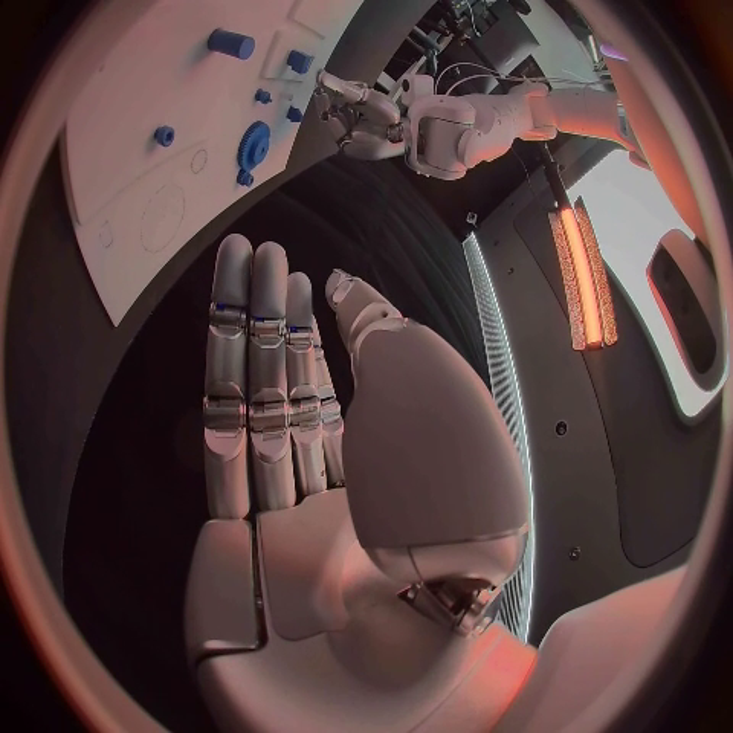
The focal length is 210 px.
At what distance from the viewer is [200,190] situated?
16.5 centimetres

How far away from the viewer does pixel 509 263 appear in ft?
6.827

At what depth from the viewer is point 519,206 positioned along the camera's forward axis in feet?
7.045

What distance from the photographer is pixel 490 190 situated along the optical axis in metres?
2.331

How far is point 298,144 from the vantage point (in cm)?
34.2

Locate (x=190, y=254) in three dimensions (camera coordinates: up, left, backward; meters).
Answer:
(0.133, 0.251, -0.224)

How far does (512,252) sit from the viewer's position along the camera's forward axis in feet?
6.830

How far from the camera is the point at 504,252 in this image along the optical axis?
2196 mm

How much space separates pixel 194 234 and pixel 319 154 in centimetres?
49.5

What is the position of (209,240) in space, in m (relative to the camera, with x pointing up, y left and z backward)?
(0.168, 0.250, -0.264)

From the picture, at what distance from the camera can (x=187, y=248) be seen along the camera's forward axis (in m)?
0.209

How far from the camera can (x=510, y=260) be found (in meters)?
2.067

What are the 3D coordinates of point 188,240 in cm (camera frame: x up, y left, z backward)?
(13.9, 23.7, -20.4)
